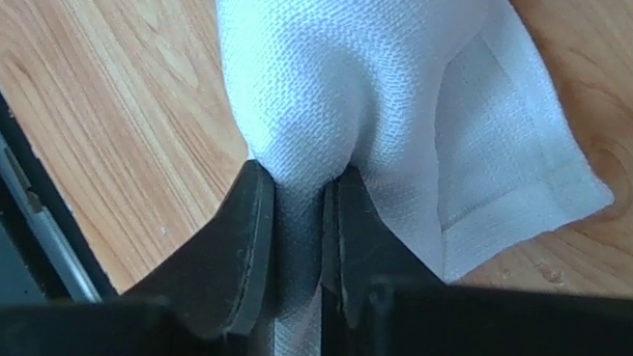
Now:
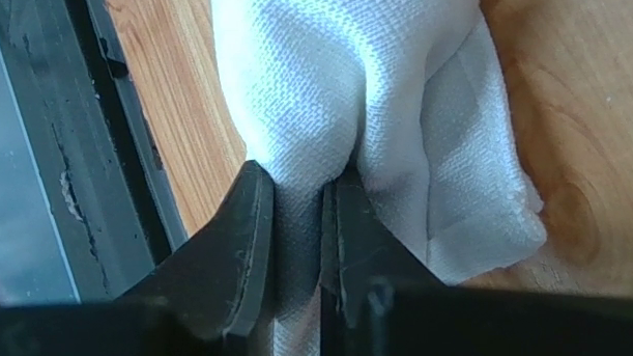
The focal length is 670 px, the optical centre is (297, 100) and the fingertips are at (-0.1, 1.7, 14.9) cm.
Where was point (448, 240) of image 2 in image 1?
[474, 222]
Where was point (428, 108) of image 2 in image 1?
[446, 96]
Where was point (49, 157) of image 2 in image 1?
out of view
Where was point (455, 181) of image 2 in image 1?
[484, 163]
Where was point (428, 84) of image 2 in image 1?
[447, 70]
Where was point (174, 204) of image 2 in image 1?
[72, 251]
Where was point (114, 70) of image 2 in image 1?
out of view
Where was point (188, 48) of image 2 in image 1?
[104, 71]
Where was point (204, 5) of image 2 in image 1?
[131, 22]
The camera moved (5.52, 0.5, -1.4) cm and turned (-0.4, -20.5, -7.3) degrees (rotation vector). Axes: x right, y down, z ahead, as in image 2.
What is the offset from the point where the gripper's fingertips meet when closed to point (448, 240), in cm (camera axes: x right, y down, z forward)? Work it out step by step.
Same point in image 1: (474, 222)
Lens distortion: small
Without the rotation = (474, 222) rotated by (0.4, 20.5, 7.3) degrees = (748, 281)
Disparity in x = 748 − 448 = 300 px
Pixels from centre = 748 − 297 = 451 px
Depth = (focal length × move right − pixels from centre × move ahead) / disparity = (670 × 5.52 − 451 × (-1.4)) / 300 = (3698.4 − (-631.4)) / 300 = 4329.8 / 300 = 14.4 cm
Right of the camera = (x − centre x) × depth / focal length = (448 − 297) × 14.4 / 670 = 3.2 cm
Down from the camera = (y − centre y) × depth / focal length = (240 − 100) × 14.4 / 670 = 3.0 cm
From the fingertips = (right, down, depth) − fingertips = (3.2, 3.0, 14.4) − (-0.1, 1.7, 14.9) = (3.3, 1.3, -0.5) cm
Would the fingertips close on that exact spot? maybe
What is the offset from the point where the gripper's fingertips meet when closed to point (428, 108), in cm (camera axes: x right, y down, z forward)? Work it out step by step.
Same point in image 1: (446, 96)
Lens distortion: small
Without the rotation = (446, 96) rotated by (0.4, 20.5, 7.3) degrees = (731, 129)
Disparity in x = 731 − 428 = 303 px
Pixels from centre = 731 − 297 = 434 px
Depth = (focal length × move right − pixels from centre × move ahead) / disparity = (670 × 5.52 − 434 × (-1.4)) / 303 = (3698.4 − (-607.6)) / 303 = 4306 / 303 = 14.2 cm
Right of the camera = (x − centre x) × depth / focal length = (428 − 297) × 14.2 / 670 = 2.8 cm
Down from the camera = (y − centre y) × depth / focal length = (108 − 100) × 14.2 / 670 = 0.2 cm
From the fingertips = (right, down, depth) − fingertips = (2.8, 0.2, 14.2) − (-0.1, 1.7, 14.9) = (2.9, -1.5, -0.7) cm
Would the fingertips close on that exact spot? maybe
